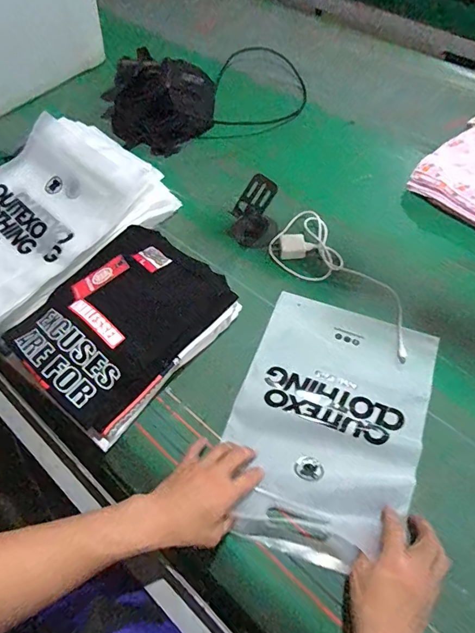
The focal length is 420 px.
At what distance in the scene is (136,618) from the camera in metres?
0.433

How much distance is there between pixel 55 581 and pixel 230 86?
1.036 meters

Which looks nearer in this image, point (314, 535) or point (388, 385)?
point (314, 535)

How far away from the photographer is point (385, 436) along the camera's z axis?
55.9 cm

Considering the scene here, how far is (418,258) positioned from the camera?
793 mm

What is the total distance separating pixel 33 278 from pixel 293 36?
113.3 cm

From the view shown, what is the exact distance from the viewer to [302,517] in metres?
0.511

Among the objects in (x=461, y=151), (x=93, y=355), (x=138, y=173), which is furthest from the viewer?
(x=461, y=151)

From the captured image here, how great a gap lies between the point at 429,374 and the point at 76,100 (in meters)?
1.114

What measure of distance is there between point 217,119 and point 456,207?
552mm

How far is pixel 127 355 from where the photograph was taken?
566mm

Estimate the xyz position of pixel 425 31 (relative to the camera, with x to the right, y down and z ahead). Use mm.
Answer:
(595, -903, 1330)

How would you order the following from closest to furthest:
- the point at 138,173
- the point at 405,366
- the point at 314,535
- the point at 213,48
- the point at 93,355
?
the point at 314,535
the point at 93,355
the point at 405,366
the point at 138,173
the point at 213,48

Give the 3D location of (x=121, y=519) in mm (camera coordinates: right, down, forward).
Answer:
(-116, 203, 415)

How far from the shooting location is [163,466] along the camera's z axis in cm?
57.4

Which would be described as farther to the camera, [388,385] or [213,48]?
[213,48]

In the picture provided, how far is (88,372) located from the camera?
1.815 feet

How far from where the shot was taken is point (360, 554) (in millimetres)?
471

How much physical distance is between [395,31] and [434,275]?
98.5 centimetres

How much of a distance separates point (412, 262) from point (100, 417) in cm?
61.7

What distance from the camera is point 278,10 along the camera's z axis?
142.7 centimetres

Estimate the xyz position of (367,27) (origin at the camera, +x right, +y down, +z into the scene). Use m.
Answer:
(0.420, -0.935, 1.357)
